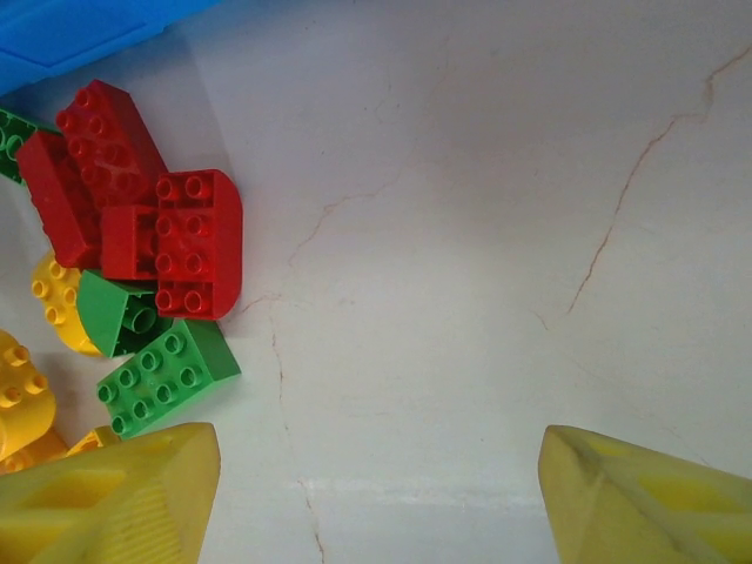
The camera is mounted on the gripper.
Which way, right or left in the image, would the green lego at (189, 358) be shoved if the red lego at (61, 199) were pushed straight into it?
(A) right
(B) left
(A) right
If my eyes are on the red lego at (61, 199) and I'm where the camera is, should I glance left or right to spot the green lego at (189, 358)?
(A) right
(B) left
(A) right
